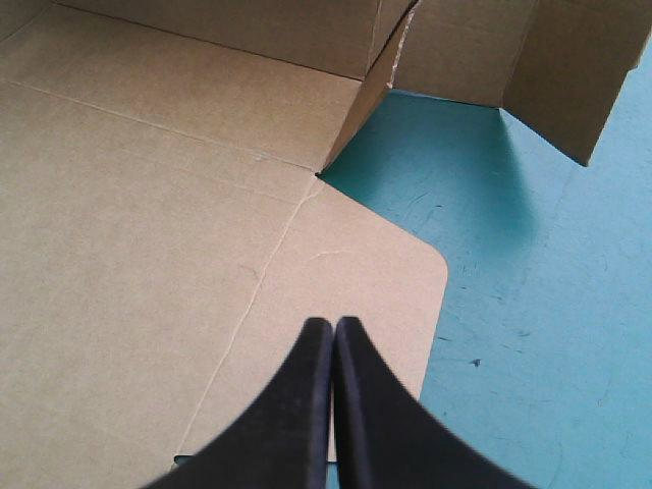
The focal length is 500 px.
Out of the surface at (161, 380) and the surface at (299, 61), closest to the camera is the surface at (161, 380).
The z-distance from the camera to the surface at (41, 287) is 273 millimetres.
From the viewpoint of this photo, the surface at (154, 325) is 264 millimetres away.
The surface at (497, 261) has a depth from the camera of 301 millimetres.
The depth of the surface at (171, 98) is 365 millimetres.
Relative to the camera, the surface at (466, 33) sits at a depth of 340 millimetres.
